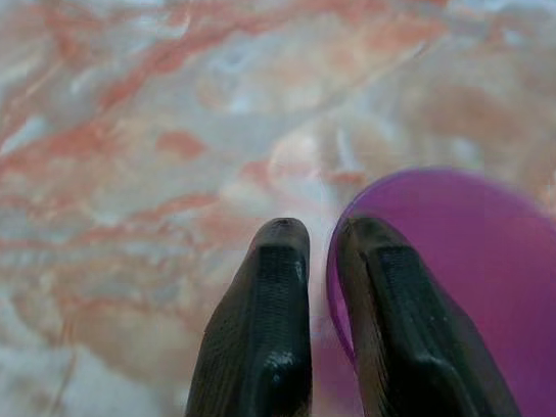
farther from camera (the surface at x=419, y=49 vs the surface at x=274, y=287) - the surface at x=419, y=49
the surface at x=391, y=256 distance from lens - 2.9 inches
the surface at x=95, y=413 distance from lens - 6.1 inches
